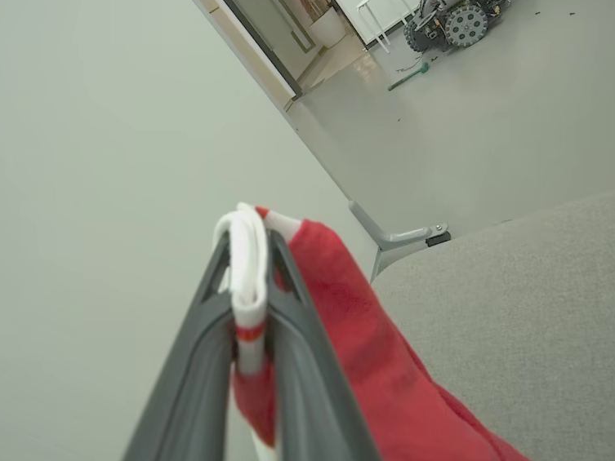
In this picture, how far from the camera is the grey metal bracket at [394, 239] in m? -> 1.190
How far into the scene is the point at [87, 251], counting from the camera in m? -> 0.537
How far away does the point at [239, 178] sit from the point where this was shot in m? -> 0.825
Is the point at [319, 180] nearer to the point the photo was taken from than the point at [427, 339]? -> no
